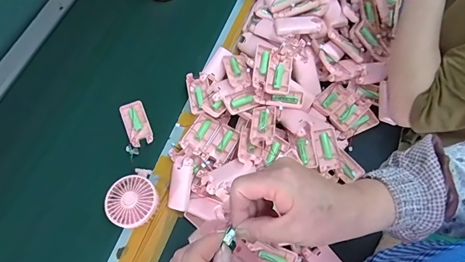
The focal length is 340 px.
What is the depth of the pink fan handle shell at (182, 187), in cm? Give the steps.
Opposite edges: (185, 156), (177, 210)
Actual span ≈ 9.9 cm
Span in the image = √((185 - 177)² + (210 - 156)²) = 55 px
Depth = focal length × actual span / span in the image = 340 × 9.9 / 55 = 61.2 cm
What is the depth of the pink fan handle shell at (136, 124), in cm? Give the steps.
Opposite edges: (125, 104), (140, 147)
Actual span ≈ 9.0 cm
Span in the image = √((140 - 125)² + (147 - 104)²) = 46 px
Depth = focal length × actual span / span in the image = 340 × 9.0 / 46 = 66.5 cm
